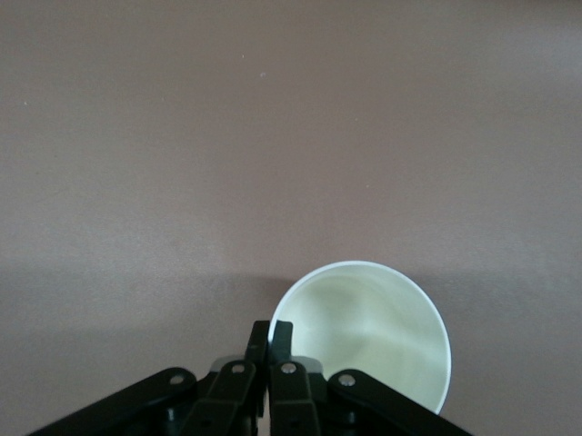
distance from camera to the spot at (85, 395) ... 0.23 m.
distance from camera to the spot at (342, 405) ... 0.11 m.
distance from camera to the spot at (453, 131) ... 0.27 m.
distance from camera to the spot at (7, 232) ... 0.24 m.
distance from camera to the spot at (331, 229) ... 0.25 m.
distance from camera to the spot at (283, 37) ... 0.28 m.
